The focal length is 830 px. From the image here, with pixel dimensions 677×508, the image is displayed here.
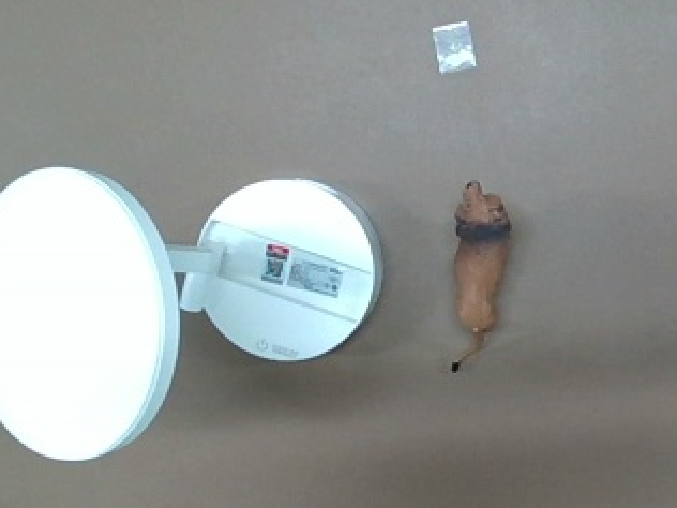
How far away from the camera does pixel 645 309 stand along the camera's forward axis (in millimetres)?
527

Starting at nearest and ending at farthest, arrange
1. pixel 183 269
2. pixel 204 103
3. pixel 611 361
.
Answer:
pixel 183 269 < pixel 611 361 < pixel 204 103

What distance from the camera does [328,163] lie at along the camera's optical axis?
56.2 centimetres

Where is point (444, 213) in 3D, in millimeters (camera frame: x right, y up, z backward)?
(71, 27, -549)

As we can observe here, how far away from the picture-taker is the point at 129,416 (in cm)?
32.8

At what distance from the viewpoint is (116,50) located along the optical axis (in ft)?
1.92

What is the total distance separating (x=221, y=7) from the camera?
56.6 centimetres

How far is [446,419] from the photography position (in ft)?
1.84

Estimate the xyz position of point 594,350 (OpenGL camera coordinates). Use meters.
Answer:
(0.171, -0.064, -0.537)

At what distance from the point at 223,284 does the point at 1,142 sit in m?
0.19

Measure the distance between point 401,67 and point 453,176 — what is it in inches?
3.07

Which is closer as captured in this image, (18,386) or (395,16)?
(18,386)

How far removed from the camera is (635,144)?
1.702 ft

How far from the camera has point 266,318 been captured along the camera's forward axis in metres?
0.55

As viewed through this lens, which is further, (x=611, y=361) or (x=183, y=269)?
(x=611, y=361)

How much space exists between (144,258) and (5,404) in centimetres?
10.0

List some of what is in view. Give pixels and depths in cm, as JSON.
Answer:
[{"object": "small scrap", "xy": [455, 46], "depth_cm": 53.7}]

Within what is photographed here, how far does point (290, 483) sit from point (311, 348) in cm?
11.3
